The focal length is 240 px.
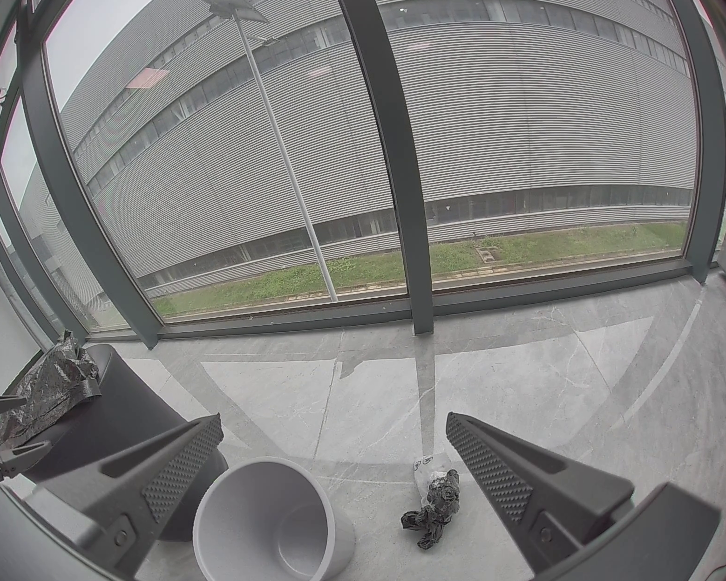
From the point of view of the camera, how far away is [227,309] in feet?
3.390

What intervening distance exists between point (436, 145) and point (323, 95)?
34.1 cm

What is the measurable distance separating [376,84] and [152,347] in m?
1.646

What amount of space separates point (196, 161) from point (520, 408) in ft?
4.019

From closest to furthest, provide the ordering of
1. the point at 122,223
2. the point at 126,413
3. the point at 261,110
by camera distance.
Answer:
1. the point at 126,413
2. the point at 261,110
3. the point at 122,223

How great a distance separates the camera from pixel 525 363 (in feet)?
2.011

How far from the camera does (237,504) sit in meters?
0.301

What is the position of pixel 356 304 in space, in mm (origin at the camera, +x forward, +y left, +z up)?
(935, 27, -54)

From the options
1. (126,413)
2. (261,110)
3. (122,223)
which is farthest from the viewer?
(122,223)

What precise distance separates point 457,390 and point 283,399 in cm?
51.4

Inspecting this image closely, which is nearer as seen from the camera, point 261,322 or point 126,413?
point 126,413

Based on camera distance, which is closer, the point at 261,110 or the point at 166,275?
the point at 261,110

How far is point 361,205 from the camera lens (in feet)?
2.412

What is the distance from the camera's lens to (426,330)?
2.623ft

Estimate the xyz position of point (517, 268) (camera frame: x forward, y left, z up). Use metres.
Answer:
(0.809, -0.562, 0.082)

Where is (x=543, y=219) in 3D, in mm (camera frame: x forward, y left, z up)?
(700, -608, 236)

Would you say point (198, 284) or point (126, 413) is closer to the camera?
point (126, 413)

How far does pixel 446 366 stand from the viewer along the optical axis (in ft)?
2.213

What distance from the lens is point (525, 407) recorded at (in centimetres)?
51.1

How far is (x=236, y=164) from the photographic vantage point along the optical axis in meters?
0.664

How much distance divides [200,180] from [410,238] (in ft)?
2.439

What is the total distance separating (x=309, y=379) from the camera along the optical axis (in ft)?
2.430

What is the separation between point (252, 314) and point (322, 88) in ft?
3.053
